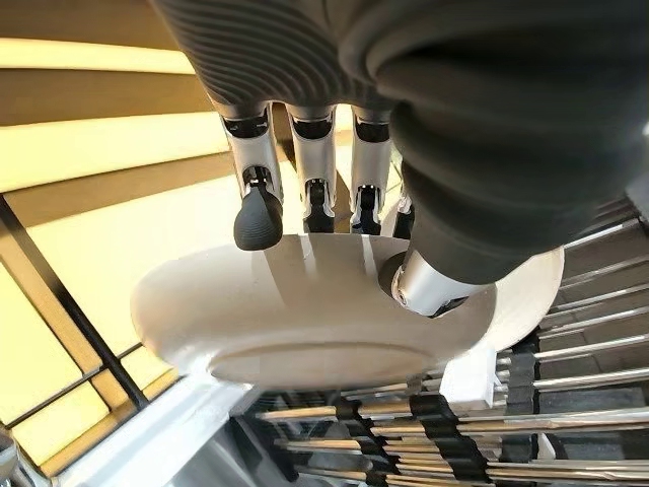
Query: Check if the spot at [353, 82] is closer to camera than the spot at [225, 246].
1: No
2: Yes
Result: 2
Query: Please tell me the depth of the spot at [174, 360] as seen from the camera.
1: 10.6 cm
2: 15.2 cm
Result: 2
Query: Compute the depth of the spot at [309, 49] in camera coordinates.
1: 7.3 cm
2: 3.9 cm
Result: 1
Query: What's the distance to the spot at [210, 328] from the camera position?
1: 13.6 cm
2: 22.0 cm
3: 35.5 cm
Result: 1
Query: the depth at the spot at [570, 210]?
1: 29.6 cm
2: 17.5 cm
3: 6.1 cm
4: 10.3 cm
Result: 3
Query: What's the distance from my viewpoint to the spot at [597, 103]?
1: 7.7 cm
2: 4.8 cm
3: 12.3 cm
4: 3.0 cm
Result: 2
